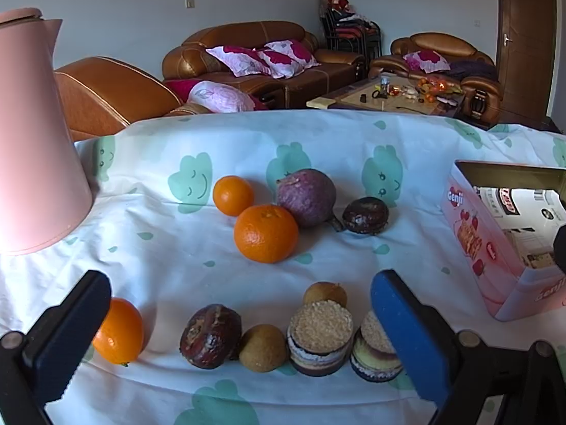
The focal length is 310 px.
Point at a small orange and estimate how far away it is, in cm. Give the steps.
Position in the image: (233, 194)
Edges: (216, 207), (247, 182)
Apparent size = √((247 - 216)² + (207 - 182)²) = 40 px
Real size ≈ 3.5 cm
Depth = focal length × real size / apparent size = 310 × 3.5 / 40 = 27.1 cm
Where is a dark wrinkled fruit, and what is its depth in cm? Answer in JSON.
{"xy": [210, 340], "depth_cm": 14.0}
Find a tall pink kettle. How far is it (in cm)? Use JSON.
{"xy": [24, 194], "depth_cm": 23.2}
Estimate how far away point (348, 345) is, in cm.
13.7
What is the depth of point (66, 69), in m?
1.112
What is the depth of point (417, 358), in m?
0.065
